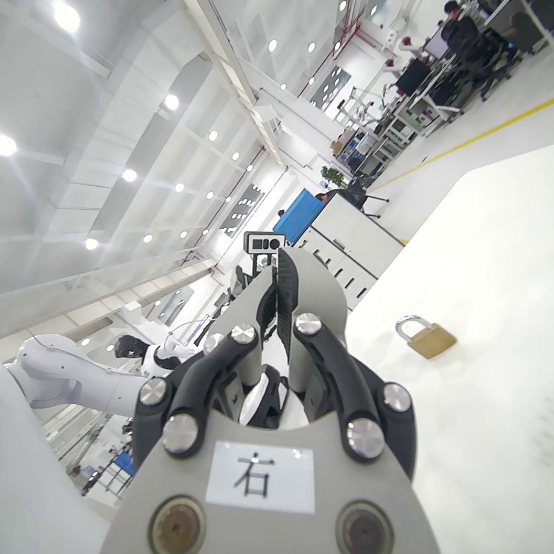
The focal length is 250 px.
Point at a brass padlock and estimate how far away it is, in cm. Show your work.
Location: (430, 341)
Endpoints: (414, 349), (432, 323)
Span in the image = √((432 - 414)² + (349 - 323)²) = 32 px
Real span ≈ 3.9 cm
Distance = focal length · real span / span in the image = 250 · 3.9 / 32 = 30.5 cm
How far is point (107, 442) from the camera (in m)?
4.392
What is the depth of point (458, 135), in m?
3.451
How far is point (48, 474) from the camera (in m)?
0.324
